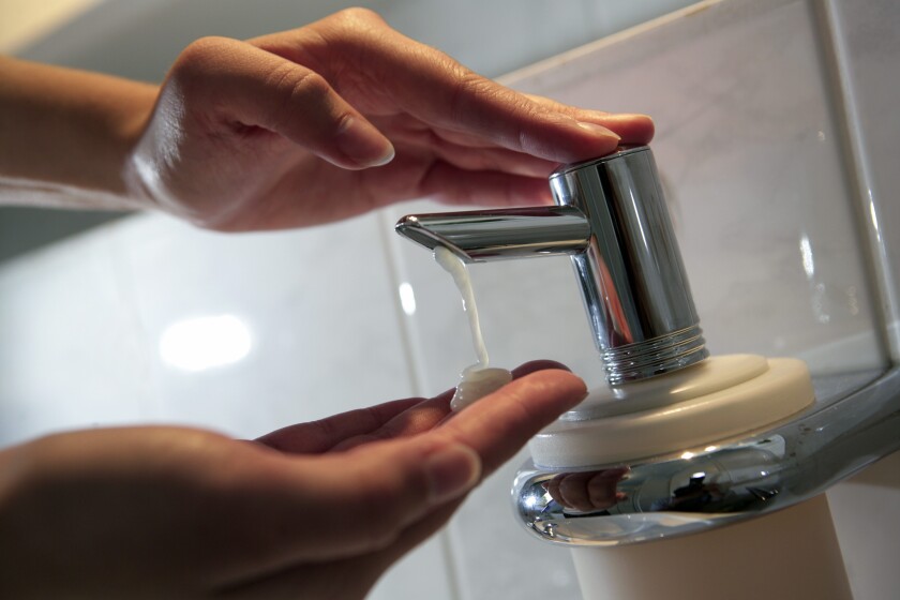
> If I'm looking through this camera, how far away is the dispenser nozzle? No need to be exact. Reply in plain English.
In this image, the depth of the dispenser nozzle is roughly 361 millimetres.
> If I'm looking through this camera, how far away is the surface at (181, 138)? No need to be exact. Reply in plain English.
In this image, the depth of the surface at (181, 138) is roughly 408 millimetres.
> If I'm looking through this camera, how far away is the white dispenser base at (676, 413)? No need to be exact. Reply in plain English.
In this image, the depth of the white dispenser base at (676, 413) is roughly 335 millimetres.
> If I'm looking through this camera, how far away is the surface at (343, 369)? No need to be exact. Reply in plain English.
In this image, the depth of the surface at (343, 369) is roughly 500 millimetres.
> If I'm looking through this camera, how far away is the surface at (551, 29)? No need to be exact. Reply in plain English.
In this image, the depth of the surface at (551, 29) is roughly 454 millimetres.
